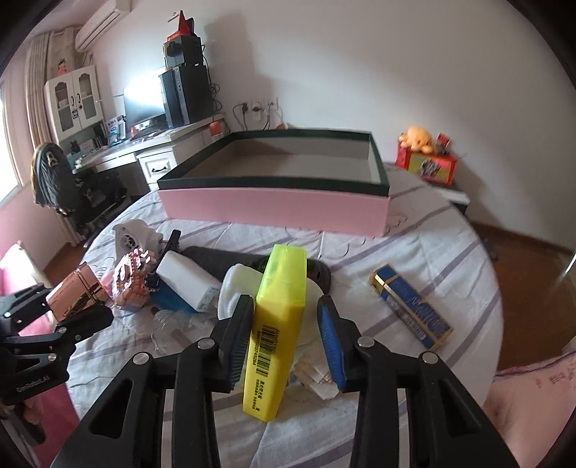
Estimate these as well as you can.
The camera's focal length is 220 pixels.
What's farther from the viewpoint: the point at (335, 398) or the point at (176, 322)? The point at (176, 322).
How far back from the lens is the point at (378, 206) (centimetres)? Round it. About 19 centimeters from the camera.
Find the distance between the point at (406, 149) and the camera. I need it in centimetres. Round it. Roughly 93 centimeters from the viewpoint.
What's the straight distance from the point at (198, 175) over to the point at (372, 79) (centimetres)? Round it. 117 centimeters
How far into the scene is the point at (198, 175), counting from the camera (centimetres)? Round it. 33 centimeters from the camera.
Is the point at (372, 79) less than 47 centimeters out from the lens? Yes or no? no
